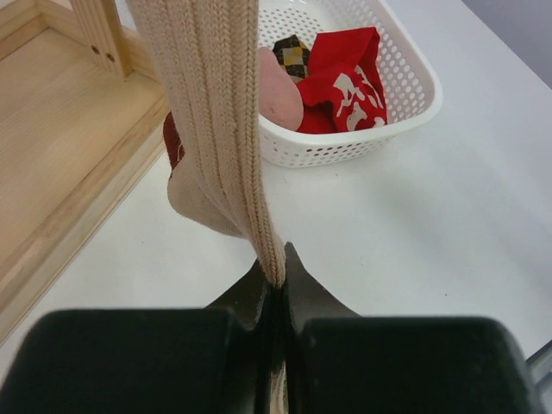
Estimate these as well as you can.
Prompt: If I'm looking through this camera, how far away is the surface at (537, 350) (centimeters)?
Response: ~35.1 cm

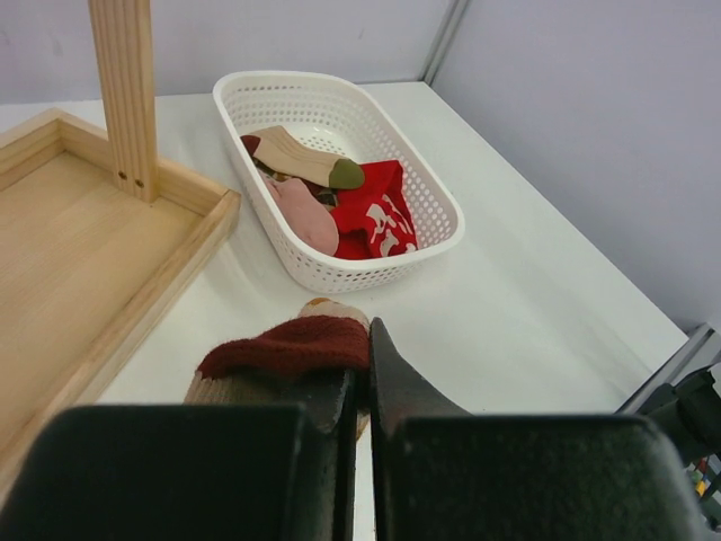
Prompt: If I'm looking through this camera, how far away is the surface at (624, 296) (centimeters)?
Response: ~69.8 cm

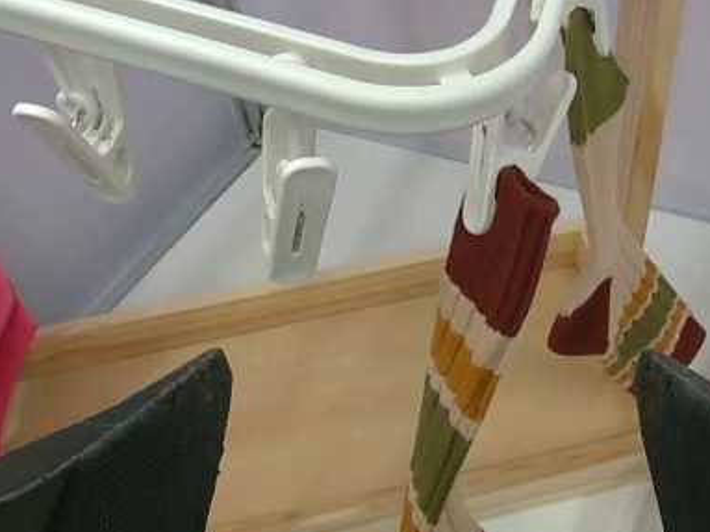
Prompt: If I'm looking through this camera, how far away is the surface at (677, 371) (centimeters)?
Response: ~12.1 cm

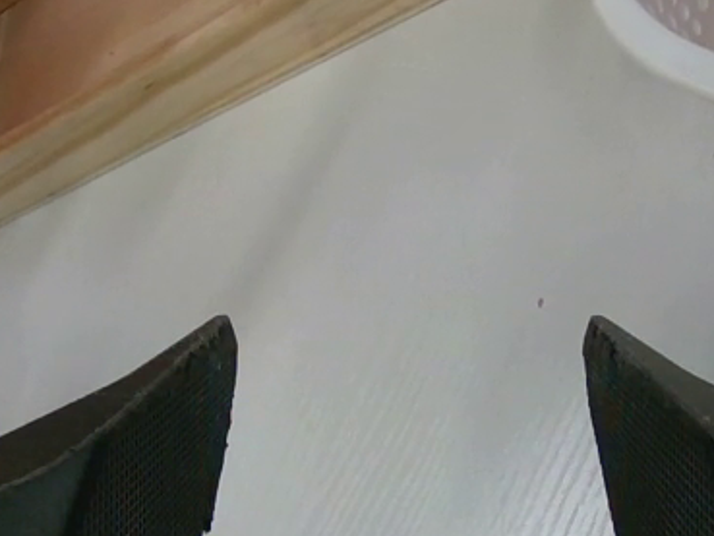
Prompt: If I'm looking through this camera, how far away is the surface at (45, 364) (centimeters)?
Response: ~45.3 cm

